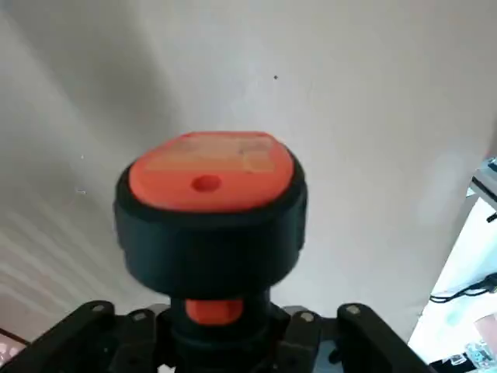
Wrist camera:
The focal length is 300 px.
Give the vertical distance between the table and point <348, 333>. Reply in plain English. It's 22.1 centimetres up.
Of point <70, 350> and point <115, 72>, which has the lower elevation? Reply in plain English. Point <115, 72> is lower.
